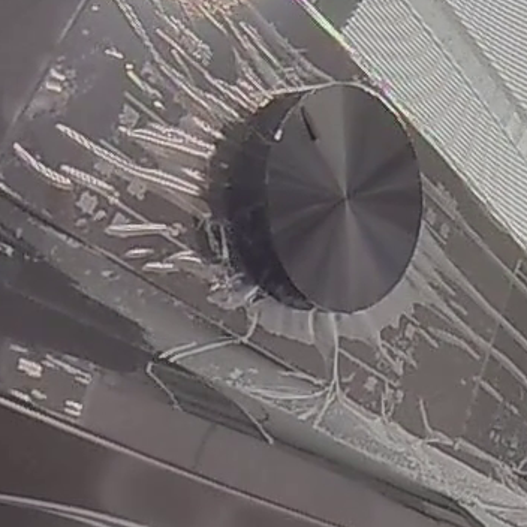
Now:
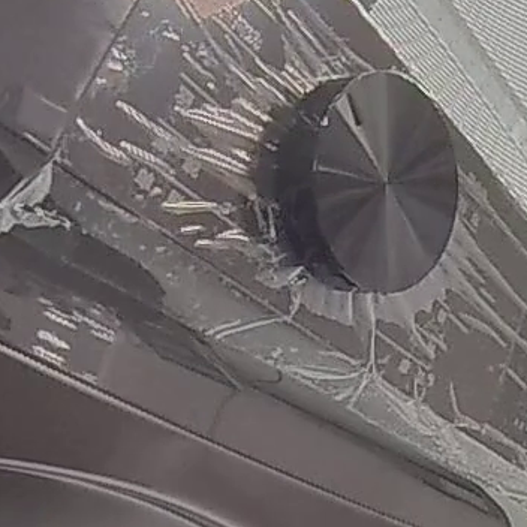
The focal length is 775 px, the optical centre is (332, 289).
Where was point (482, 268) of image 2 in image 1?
[452, 279]
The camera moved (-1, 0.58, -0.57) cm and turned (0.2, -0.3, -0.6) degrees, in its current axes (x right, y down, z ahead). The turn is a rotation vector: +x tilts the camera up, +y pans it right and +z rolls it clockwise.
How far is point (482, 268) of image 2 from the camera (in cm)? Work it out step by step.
Same point in image 1: (452, 279)
Lens distortion: small
Corrected for the turn = (452, 279) rotated by (-0.2, 0.3, 0.6) degrees = (456, 283)
Disparity in x = 456 - 482 = -26 px
Pixels from centre = 456 - 332 = 124 px
Depth = (focal length × move right - pixels from centre × move ahead) / disparity = (775 × (-1) - 124 × (-0.57)) / (-26) = (-775 - (-70.68)) / (-26) = -704.32 / (-26) = 27.1 cm
